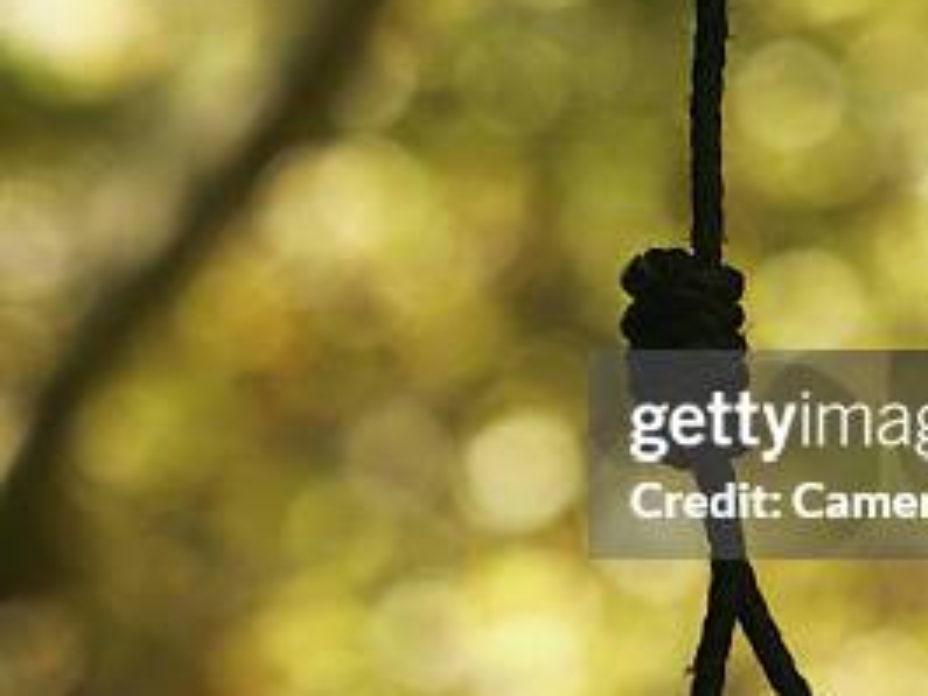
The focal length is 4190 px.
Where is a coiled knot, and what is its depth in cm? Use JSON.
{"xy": [684, 330], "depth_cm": 133.3}
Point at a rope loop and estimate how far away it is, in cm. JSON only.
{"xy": [709, 327], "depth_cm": 133.3}
